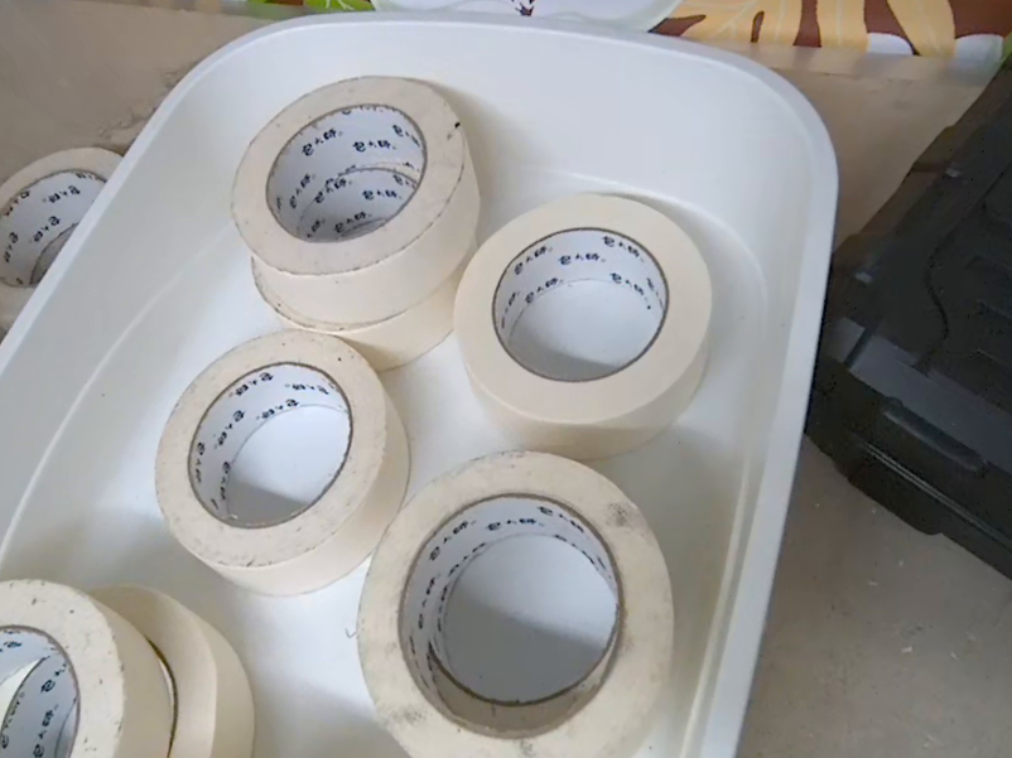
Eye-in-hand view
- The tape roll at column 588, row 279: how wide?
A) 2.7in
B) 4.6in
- B
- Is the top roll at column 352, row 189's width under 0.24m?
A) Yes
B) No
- A
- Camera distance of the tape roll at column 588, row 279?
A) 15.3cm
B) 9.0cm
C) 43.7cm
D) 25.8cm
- C
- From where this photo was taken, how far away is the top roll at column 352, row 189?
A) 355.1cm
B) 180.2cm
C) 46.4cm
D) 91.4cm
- C
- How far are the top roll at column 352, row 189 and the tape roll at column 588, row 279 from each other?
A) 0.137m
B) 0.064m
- A
